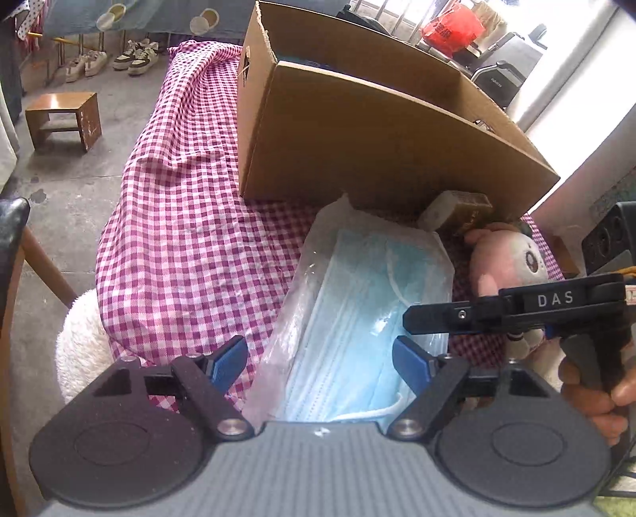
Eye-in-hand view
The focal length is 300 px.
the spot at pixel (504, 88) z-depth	1019 mm
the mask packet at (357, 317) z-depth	206 mm
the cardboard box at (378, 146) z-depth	209 mm
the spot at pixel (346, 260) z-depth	228 mm
